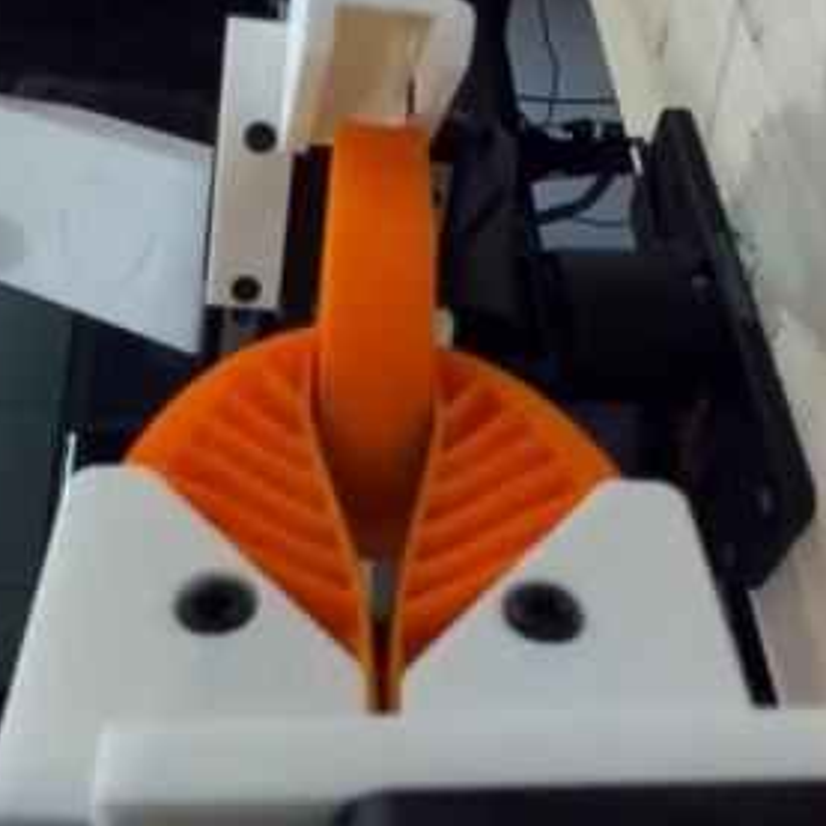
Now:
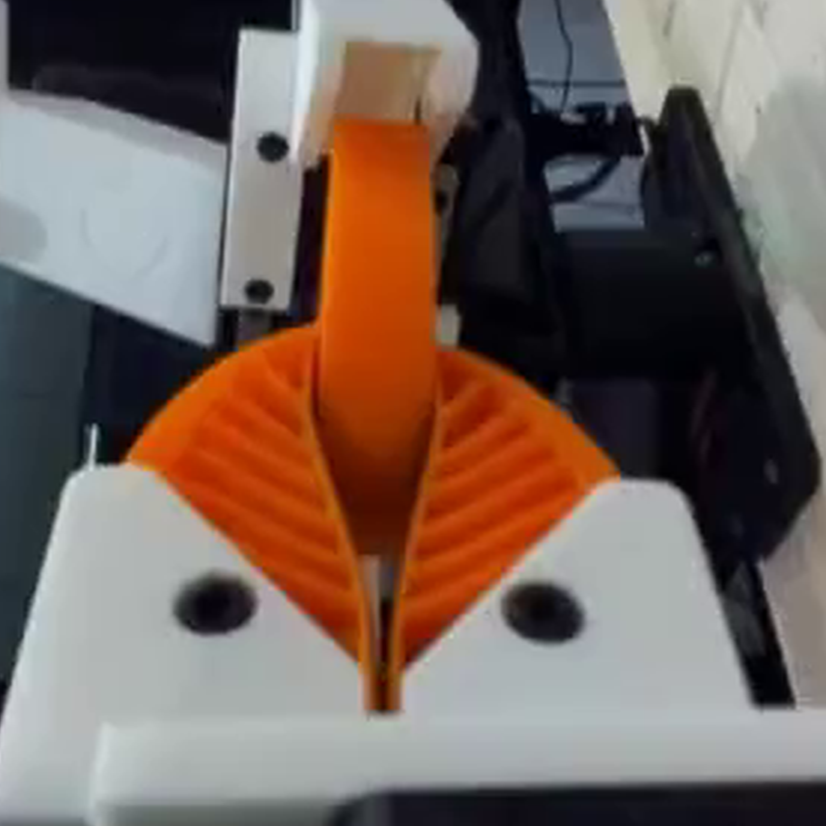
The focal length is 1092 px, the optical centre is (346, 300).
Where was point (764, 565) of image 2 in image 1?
[756, 591]
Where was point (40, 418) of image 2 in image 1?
[17, 427]
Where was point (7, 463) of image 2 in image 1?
out of view
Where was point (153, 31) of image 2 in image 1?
[138, 39]
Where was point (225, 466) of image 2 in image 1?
on the gripper
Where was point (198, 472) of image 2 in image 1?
on the gripper
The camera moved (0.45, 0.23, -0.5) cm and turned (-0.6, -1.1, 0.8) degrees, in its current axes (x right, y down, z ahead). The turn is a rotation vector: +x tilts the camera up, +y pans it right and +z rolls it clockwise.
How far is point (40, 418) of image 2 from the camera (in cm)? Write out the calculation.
Same point in image 1: (17, 427)
Lens distortion: small
Corrected for the turn = (17, 427) rotated by (0.6, 1.1, -0.8) degrees = (42, 419)
Disparity in x = 42 - 40 = 2 px, too small to triangulate
Depth by eye: about 357.3 cm
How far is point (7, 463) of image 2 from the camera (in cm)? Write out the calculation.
Same point in image 1: out of view, so can't triangulate
Depth by eye: about 347.7 cm
